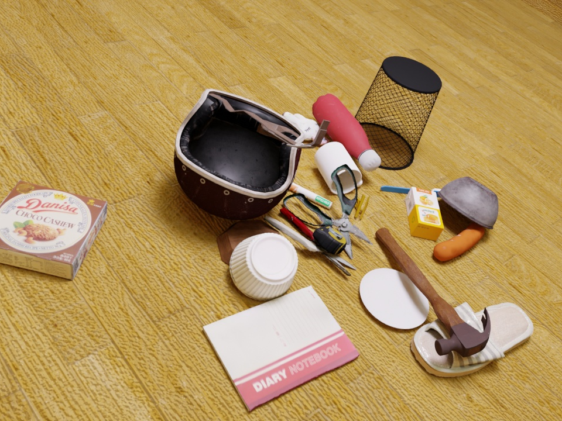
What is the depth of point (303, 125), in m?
1.250
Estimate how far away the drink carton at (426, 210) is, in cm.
116.9
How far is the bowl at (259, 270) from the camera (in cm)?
89.5
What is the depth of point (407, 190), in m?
1.230
